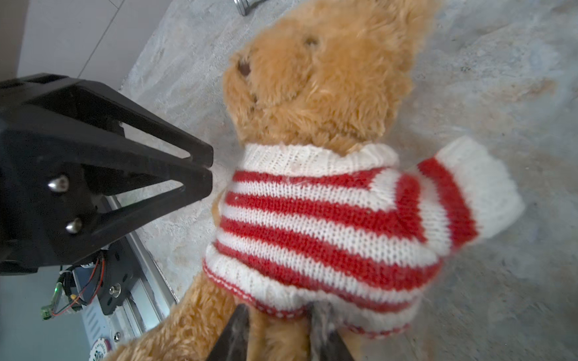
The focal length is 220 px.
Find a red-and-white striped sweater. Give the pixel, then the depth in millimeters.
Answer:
(322,222), 94 millimeters

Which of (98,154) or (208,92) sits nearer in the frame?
(98,154)

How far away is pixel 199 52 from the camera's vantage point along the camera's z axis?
0.350 meters

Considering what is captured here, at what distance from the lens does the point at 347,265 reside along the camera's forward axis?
0.088 meters

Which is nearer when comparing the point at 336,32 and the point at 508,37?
the point at 336,32

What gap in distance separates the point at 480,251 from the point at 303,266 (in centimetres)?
13.2

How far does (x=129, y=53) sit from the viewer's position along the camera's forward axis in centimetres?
47.7

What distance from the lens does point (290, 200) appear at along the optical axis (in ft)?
0.336

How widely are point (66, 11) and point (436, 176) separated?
0.622 metres

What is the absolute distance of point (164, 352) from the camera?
0.099 meters

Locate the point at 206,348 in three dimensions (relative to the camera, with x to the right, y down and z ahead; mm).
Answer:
(-39, 75, 101)

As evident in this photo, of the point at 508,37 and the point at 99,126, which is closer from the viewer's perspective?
the point at 99,126

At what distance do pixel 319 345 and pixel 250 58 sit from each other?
0.132 m

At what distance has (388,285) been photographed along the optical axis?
0.086m

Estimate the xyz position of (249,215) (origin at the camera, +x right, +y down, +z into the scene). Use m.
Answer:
(-0.020, 0.017, 0.110)

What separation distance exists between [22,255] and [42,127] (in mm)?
55

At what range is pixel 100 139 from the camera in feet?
0.289

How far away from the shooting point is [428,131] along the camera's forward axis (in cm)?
18.5
